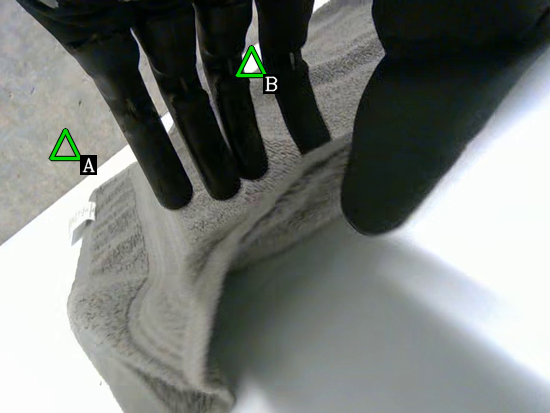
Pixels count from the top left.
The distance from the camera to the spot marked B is 23 inches.
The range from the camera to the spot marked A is 23 inches.
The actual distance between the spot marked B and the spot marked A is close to 14 inches.
